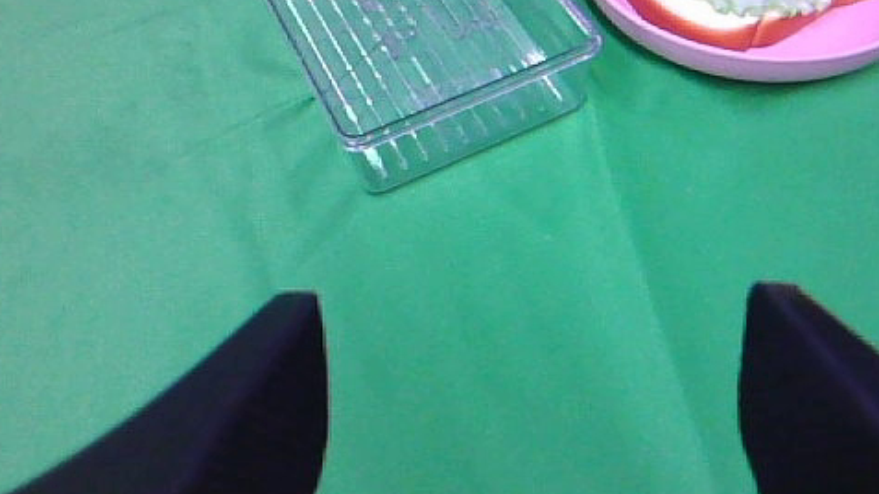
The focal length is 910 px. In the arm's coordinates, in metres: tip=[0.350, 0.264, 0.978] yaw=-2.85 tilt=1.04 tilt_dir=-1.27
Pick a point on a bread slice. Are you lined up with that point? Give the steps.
Bread slice: at (662, 4)
Going straight down, the gripper lands: below the picture
Error right in the picture ≈ 0.074 m
Error up in the picture ≈ 0.301 m
Picture right, in the arm's axes = (cos(yaw), sin(yaw)) = (cos(-2.85), sin(-2.85)) = (-0.958, -0.287)
Picture up, in the arm's axes = (-sin(yaw), cos(yaw)) = (0.287, -0.958)
Move = error right × picture right + error up × picture up = 0.074 × (-0.958, -0.287) + 0.301 × (0.287, -0.958) = (0.015, -0.310) m
Goal = tip + move = (0.350, 0.264) + (0.015, -0.310) = (0.365, -0.046) m
Length of the move = √(0.015² + (-0.310)²) = 0.310 m
Lined up (within 0.02 m)? 0.310 ≥ 0.02, so no
